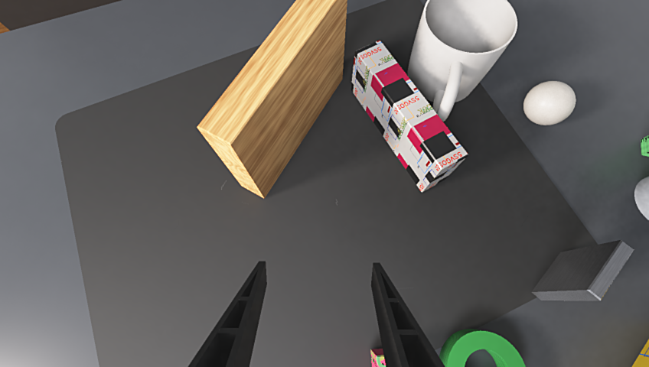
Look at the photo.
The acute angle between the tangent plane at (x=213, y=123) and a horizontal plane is 0°.
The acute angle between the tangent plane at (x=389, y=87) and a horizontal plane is 0°.
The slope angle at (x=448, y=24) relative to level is 87°.
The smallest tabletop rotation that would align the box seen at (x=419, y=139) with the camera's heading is 27°.
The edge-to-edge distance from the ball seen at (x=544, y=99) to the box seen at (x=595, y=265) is 11.4 centimetres.
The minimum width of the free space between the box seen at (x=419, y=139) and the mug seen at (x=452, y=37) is 0.8 centimetres.
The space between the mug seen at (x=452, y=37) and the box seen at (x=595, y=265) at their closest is 14.2 centimetres.
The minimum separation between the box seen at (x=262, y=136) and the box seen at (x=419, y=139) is 1.4 centimetres.
